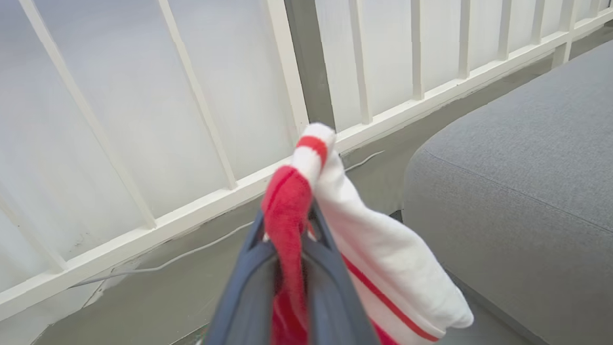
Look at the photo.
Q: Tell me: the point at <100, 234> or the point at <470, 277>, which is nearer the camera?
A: The point at <470, 277>
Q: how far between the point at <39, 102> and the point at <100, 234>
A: About 0.375 meters
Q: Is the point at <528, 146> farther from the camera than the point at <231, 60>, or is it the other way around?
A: The point at <231, 60>
